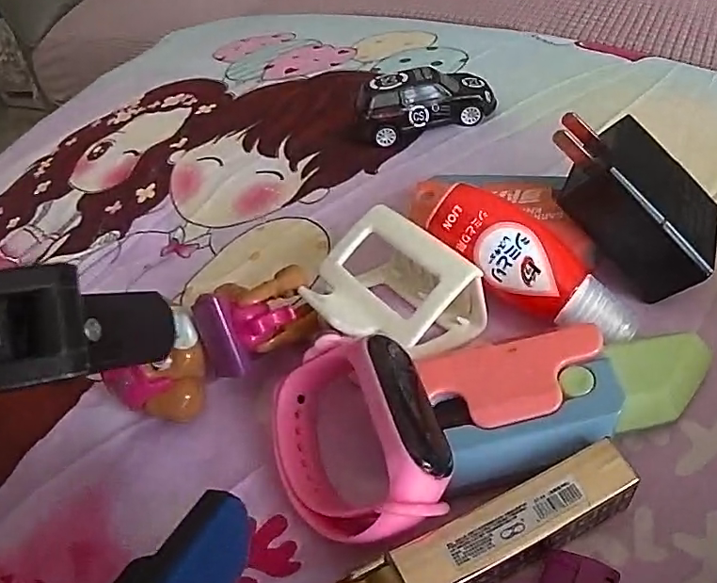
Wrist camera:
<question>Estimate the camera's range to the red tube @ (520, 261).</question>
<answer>Somewhere near 17.5 centimeters.</answer>
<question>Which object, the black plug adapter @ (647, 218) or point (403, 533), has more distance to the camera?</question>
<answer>The black plug adapter @ (647, 218) is farther.</answer>
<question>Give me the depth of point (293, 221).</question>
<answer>25.8 centimeters, roughly.</answer>
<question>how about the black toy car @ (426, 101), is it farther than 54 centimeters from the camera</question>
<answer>No.</answer>
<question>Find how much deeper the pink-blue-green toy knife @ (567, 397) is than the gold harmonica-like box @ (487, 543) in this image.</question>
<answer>My estimate is 2.5 centimeters.</answer>
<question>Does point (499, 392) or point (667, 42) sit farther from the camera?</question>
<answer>Looks like point (667, 42).</answer>
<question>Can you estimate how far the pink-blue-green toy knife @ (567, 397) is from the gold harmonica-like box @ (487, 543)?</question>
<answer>Around 4.8 centimeters, point to point.</answer>
